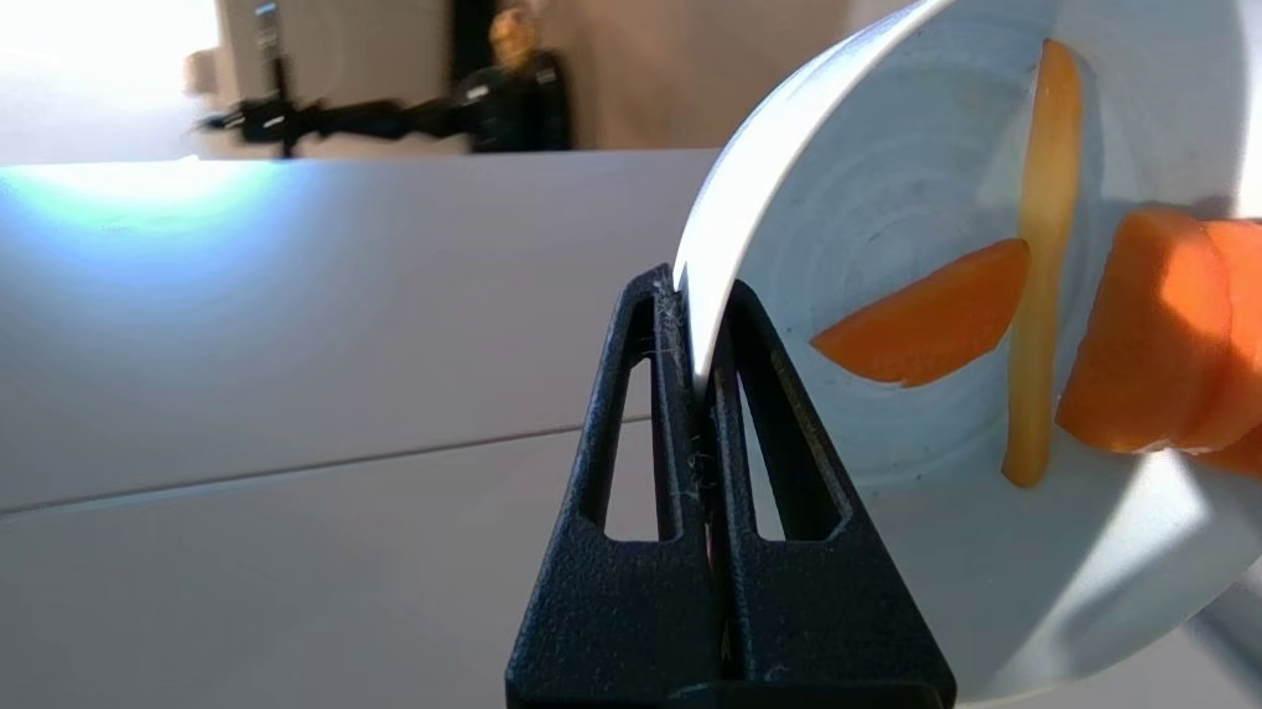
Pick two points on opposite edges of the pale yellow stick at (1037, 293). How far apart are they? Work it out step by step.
Physical size ≈ 10.1 cm
Edge pixels: (1017, 484), (1065, 47)
Apparent size = √((1065 − 1017)² + (484 − 47)²) = 440 px
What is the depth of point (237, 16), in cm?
182.7
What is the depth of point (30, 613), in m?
0.355
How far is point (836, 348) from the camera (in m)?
0.180
